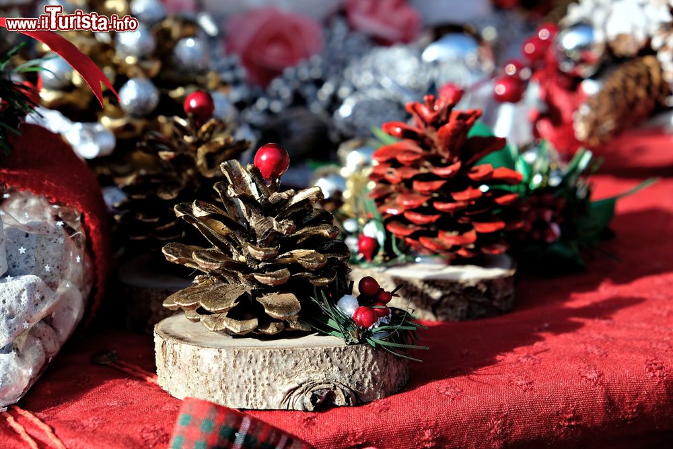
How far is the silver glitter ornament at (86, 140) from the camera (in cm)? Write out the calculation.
Edges: (63, 137), (115, 137)
Actual size ≈ 2.2 cm
Size in the image = 115 − 63 = 52 px
Focal length ≈ 1960 px
Depth = focal length × actual size / size in the image = 1960 × 2.2 / 52 = 82.9 cm
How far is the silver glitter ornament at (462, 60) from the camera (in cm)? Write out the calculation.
Edges: (421, 58), (492, 58)
Actual size ≈ 3.8 cm
Size in the image = 492 − 421 = 71 px
Depth = focal length × actual size / size in the image = 1960 × 3.8 / 71 = 104.9 cm
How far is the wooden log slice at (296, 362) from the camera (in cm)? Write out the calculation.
Edges: (153, 348), (406, 383)
Actual size ≈ 9.1 cm
Size in the image = √((406 − 153)² + (383 − 348)²) = 255 px
Depth = focal length × actual size / size in the image = 1960 × 9.1 / 255 = 69.9 cm
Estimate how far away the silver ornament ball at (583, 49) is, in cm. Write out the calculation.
Edges: (581, 21), (581, 78)
Actual size ≈ 2.9 cm
Size in the image = 78 − 21 = 57 px
Depth = focal length × actual size / size in the image = 1960 × 2.9 / 57 = 99.7 cm
